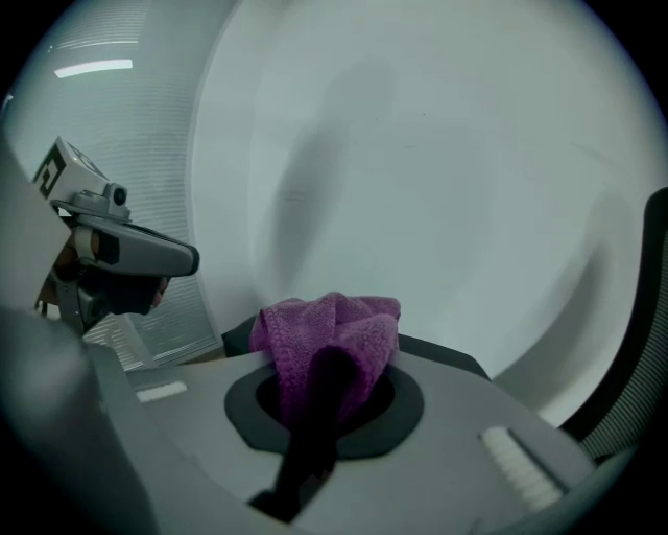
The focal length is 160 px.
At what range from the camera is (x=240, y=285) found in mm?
859

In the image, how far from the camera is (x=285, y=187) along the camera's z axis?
0.55 meters

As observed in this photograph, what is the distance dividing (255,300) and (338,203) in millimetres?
780

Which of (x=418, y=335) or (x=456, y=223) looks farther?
(x=418, y=335)

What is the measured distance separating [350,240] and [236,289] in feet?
2.59

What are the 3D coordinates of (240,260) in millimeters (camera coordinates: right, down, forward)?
(-534, -33, 829)

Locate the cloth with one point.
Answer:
[367, 332]

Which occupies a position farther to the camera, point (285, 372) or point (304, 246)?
point (304, 246)

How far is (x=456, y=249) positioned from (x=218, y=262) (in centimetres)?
103.4

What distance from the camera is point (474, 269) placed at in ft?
0.86

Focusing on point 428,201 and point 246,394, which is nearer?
point 246,394

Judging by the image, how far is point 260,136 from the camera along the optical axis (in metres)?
0.60

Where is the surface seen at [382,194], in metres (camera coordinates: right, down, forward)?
(0.121, -0.176, 0.358)

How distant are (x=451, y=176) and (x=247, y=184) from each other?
879 mm

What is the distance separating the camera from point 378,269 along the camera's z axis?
1.331 feet

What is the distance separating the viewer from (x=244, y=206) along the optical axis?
29.84 inches

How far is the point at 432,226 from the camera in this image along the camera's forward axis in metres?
0.30

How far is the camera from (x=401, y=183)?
0.33 m
